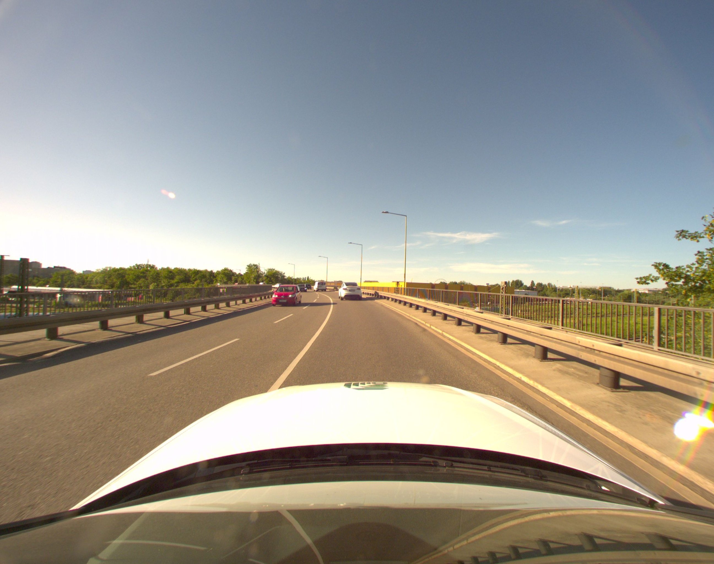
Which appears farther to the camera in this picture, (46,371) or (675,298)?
(675,298)

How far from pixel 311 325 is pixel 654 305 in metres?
8.81

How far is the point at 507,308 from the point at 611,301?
4.34 meters

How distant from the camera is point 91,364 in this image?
5.13 m

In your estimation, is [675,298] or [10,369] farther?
[675,298]

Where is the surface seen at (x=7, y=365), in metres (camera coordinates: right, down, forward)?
(-6.82, 1.62, 5.14)

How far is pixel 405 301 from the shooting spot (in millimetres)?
16933

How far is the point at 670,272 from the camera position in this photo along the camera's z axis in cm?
856

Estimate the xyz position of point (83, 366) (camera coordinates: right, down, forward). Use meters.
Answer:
(-5.21, 1.59, 4.99)

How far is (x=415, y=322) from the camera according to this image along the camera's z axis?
991cm

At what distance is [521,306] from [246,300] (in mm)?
18092

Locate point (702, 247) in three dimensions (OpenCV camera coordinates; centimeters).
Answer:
(1033, -97, 810)

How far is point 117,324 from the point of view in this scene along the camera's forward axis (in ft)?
29.7

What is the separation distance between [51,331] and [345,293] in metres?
17.0

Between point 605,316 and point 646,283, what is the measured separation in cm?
470

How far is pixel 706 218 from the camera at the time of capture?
998 centimetres

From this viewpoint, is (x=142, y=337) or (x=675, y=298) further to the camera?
(x=675, y=298)

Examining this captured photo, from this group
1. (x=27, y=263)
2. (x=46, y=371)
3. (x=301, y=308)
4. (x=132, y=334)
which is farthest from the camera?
(x=27, y=263)

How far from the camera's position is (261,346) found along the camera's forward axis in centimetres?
633

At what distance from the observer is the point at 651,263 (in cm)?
879

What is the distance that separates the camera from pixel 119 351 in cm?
604

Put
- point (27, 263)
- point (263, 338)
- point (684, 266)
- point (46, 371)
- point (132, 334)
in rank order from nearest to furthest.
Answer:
1. point (46, 371)
2. point (263, 338)
3. point (132, 334)
4. point (684, 266)
5. point (27, 263)

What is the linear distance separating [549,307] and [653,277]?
4.00 m
